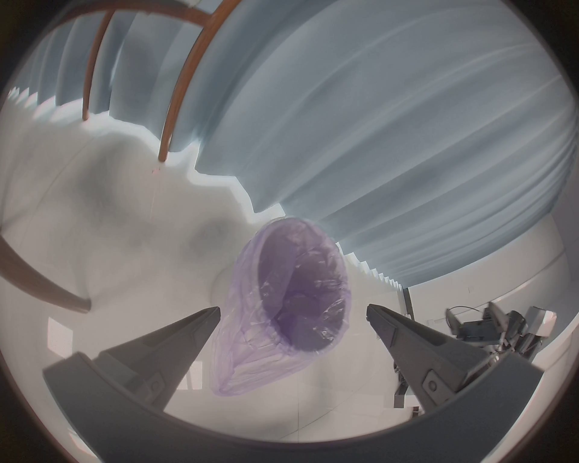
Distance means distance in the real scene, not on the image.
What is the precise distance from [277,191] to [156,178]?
35.5 cm

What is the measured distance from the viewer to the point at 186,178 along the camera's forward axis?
405mm

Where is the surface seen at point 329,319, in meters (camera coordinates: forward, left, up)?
(0.269, -0.077, -0.168)

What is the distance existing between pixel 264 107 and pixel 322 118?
0.14 meters

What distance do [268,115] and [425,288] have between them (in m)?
2.74

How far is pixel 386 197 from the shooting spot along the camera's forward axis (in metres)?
0.53

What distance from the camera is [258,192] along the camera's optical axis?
47.9 cm

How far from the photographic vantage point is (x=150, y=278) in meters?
0.26

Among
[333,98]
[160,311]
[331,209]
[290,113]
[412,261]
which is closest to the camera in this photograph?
[160,311]

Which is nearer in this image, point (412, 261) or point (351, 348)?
point (351, 348)

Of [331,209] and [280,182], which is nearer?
[280,182]

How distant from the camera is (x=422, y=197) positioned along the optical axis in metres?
0.45

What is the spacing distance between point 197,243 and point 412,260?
1.42 m

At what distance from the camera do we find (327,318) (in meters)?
0.27

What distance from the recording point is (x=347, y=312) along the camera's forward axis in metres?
0.28

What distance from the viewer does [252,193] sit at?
497mm

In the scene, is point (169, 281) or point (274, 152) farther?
point (274, 152)

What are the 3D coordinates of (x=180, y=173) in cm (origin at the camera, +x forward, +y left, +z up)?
(39.4, 33.1, 17.7)

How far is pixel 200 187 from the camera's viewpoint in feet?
1.41

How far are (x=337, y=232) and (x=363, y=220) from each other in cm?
12.7

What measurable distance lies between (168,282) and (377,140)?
63.5 cm

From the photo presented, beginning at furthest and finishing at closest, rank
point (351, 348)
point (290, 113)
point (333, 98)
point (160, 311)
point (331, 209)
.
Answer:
point (351, 348) → point (331, 209) → point (290, 113) → point (333, 98) → point (160, 311)

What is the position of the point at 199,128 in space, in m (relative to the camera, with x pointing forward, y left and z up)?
(0.361, 0.263, 0.302)
